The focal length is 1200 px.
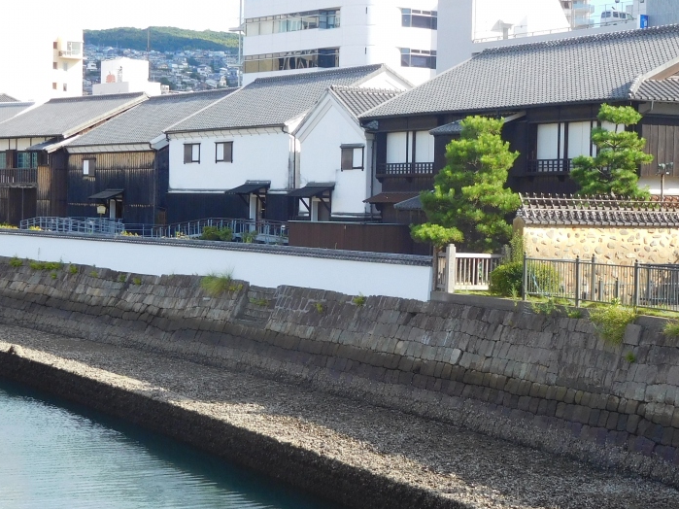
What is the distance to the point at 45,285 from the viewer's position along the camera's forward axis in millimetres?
38015

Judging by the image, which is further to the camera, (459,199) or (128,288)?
(128,288)

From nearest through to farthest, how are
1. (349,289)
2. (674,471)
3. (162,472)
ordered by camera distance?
(674,471), (162,472), (349,289)

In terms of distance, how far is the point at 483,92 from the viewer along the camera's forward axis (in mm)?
36097

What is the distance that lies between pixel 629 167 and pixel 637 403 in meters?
11.8

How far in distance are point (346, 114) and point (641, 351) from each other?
78.6 feet

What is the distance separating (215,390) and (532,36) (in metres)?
42.1

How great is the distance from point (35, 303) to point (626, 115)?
1921 cm

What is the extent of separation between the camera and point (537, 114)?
33.3m

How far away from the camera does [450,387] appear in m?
22.2

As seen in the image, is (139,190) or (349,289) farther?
(139,190)

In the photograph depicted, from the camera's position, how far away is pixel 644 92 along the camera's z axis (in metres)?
30.8

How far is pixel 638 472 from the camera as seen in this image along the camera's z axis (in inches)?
700

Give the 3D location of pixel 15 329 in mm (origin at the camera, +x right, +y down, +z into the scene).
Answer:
(-9703, 2266, 36262)

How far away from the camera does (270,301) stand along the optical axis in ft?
94.1

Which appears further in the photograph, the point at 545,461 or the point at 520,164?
the point at 520,164

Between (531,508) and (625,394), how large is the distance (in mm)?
4296

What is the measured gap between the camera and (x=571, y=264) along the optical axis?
22559 millimetres

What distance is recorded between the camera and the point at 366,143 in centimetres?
4051

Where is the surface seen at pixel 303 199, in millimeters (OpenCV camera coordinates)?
(-1290, -1978, 43483)

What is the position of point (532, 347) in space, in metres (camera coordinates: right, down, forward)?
(3.41, 1.63, 20.89)

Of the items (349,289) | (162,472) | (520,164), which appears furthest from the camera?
(520,164)

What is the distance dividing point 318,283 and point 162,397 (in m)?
5.15
